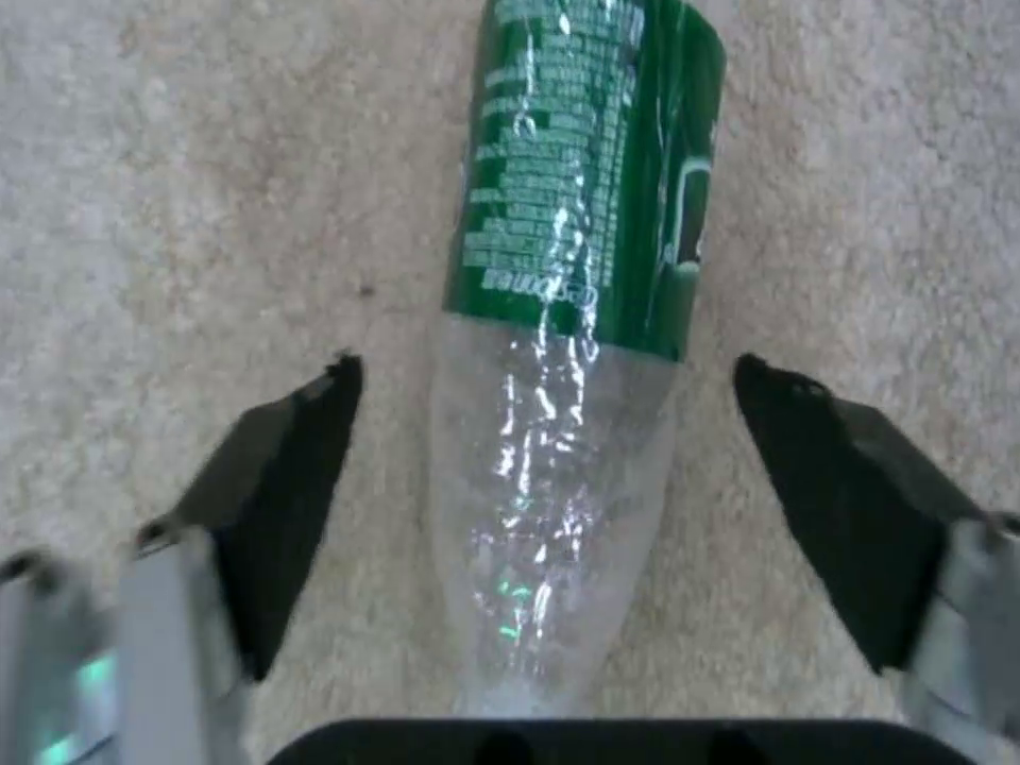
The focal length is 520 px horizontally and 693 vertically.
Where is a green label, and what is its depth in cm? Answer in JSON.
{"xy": [596, 109], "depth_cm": 10.4}
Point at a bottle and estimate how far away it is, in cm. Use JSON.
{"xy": [575, 258], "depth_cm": 10.6}
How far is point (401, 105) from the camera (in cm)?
17.0
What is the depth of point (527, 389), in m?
0.115
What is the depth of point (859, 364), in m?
0.159
